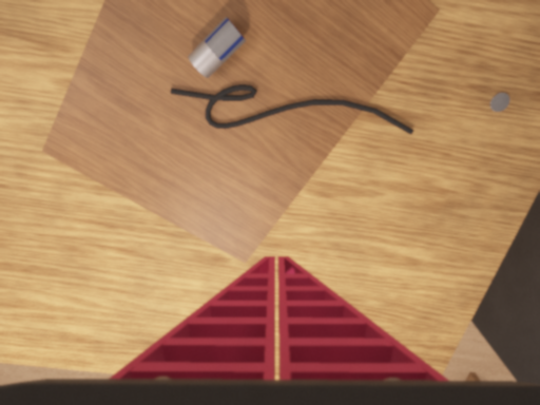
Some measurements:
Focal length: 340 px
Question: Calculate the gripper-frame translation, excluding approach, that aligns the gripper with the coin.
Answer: 22.9 centimetres right and 2.4 centimetres up, roughly.

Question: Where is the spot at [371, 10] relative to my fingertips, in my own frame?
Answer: The fingertips need to go 8.8 centimetres right, 10.6 centimetres up and 25.9 centimetres forward.

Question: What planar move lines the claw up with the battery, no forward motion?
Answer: Slide 5.3 centimetres left and 7.4 centimetres up.

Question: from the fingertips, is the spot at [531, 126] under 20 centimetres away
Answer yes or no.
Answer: No

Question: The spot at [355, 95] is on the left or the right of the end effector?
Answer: I'm going with right.

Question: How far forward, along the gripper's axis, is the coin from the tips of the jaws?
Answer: Something like 26.3 centimetres.

